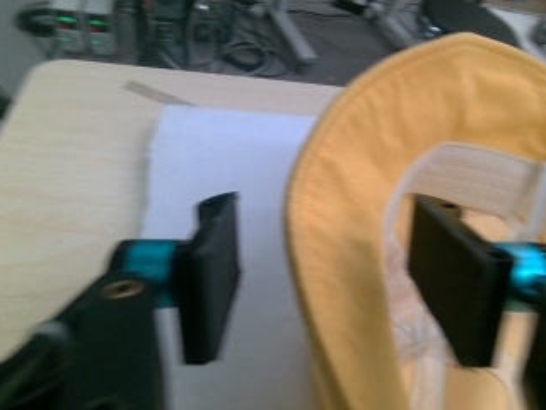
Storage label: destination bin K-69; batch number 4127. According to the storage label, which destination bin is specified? Bin K-69
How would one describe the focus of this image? The image is rather soft, and the gripper fingers in the foreground are noticeably blurred.
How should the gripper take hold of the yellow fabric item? It should close its jaws gently on the fabric's edge and lift slowly, so that the material is not pulled out of shape.
State how much farther from the camera point column 369, row 33 is than point column 314, row 245. I need it in cm. Digits only. 172.3
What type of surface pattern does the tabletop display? Light wood grain
